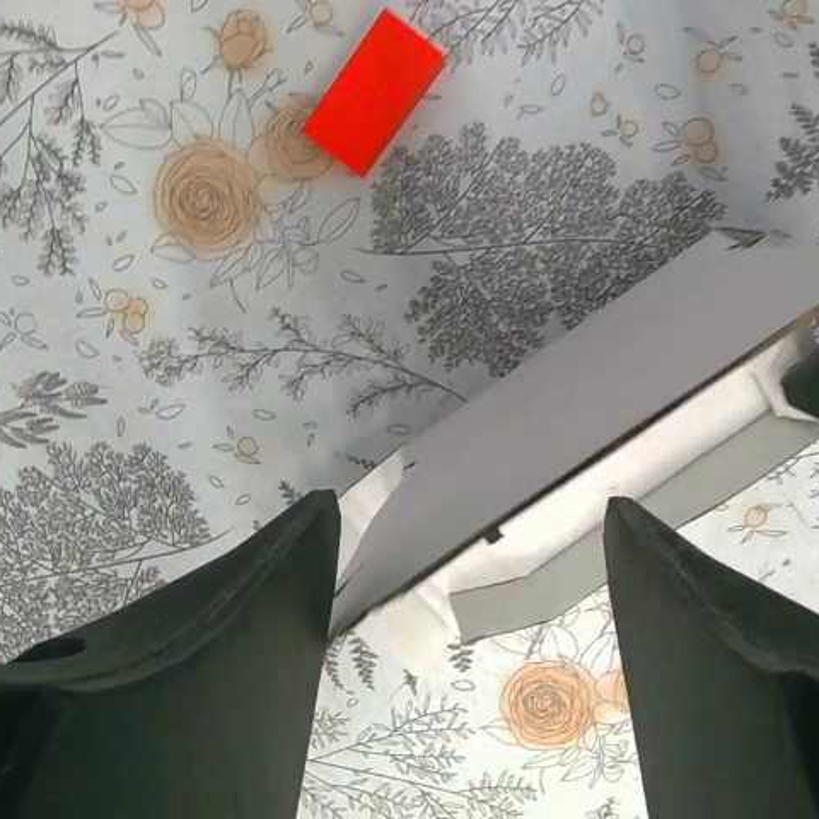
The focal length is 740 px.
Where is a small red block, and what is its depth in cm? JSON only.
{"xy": [369, 101], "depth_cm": 24.8}
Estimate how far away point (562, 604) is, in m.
0.280
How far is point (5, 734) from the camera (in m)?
0.048
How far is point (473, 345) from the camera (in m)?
0.275
